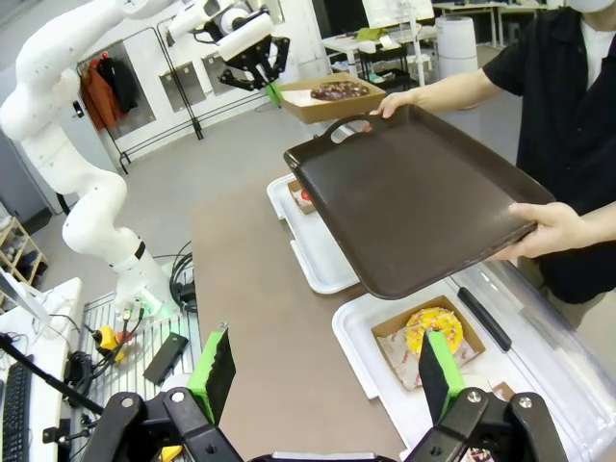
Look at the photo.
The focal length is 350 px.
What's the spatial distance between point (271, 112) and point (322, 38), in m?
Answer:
Looks like 1.120 metres.
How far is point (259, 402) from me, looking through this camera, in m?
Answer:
The depth is 0.540 metres.
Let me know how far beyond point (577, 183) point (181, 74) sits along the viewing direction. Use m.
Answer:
By about 3.020 metres.
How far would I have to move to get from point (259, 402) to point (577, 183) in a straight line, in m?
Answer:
That's roughly 0.621 metres.
